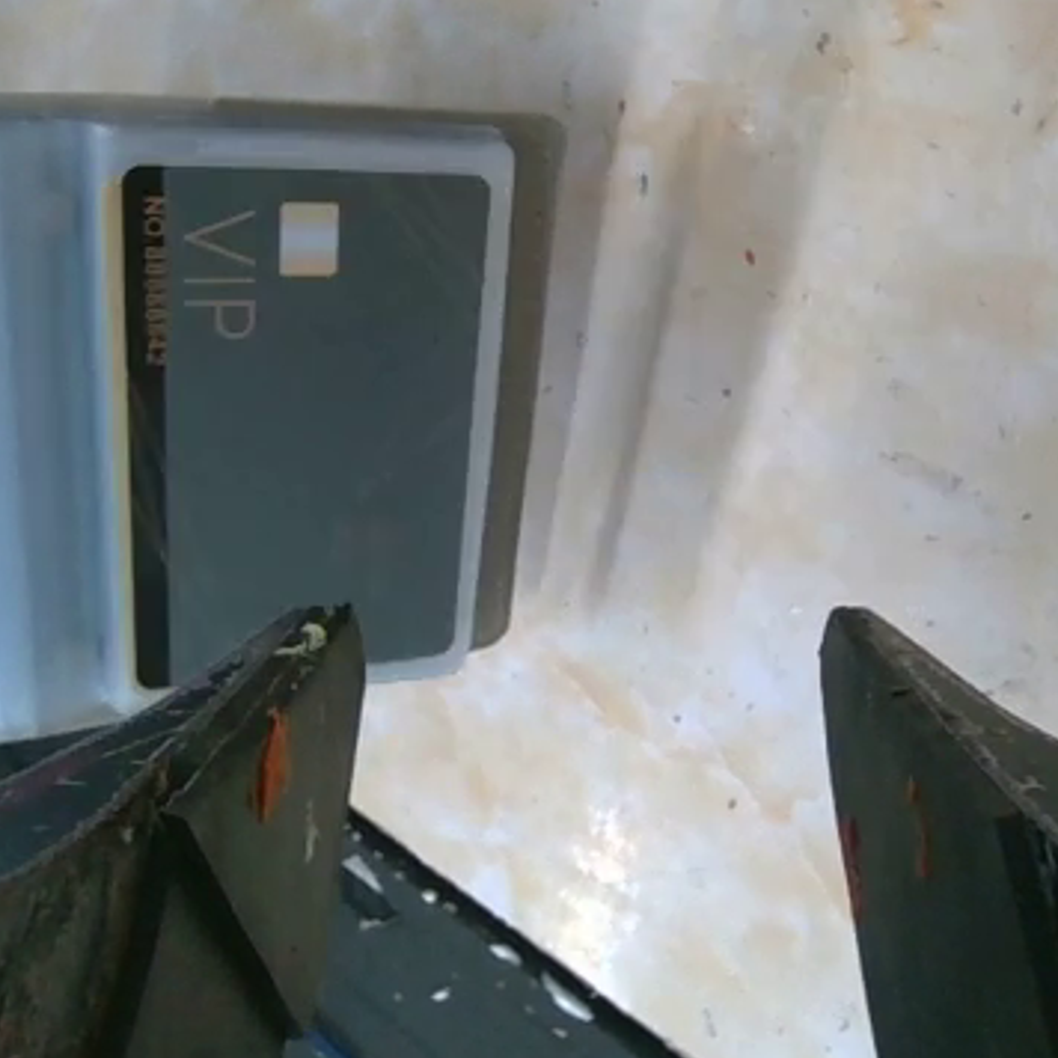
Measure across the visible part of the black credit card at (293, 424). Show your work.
Real size ≈ 5.4 cm
Edges: (126, 424), (474, 424)
Size in pixels = 474 - 126 = 348 px
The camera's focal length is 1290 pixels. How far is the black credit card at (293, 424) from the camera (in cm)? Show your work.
Depth = focal length × real size / size in pixels = 1290 × 5.4 / 348 = 20.0 cm
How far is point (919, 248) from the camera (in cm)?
20.9
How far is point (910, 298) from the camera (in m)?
0.212
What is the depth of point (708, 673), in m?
0.247
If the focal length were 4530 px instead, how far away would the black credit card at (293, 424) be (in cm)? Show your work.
Depth = focal length × real size / size in pixels = 4530 × 5.4 / 348 = 70.3 cm
